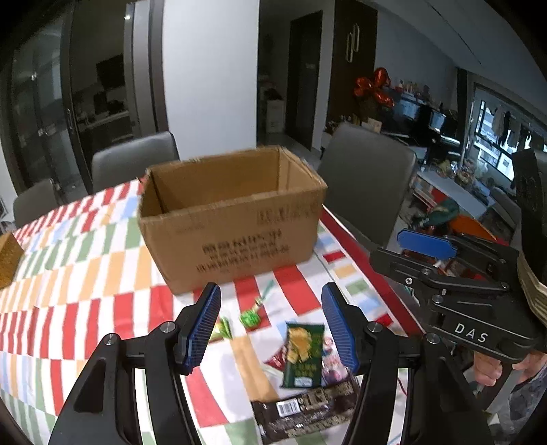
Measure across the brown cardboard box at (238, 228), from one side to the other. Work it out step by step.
Physical size ≈ 19.9 cm
Edges: (220, 155), (250, 275)
Apparent size = √((250 − 220)² + (275 − 155)²) = 124 px
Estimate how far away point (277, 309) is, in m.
0.290
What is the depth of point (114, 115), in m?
2.152
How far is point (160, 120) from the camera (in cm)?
107.1
